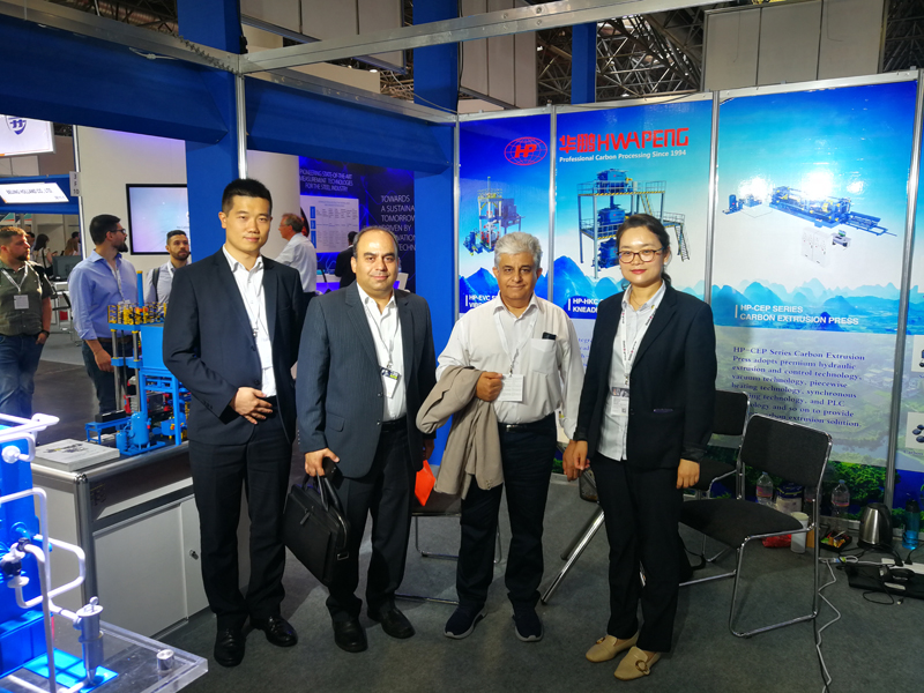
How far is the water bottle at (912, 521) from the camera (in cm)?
385.0
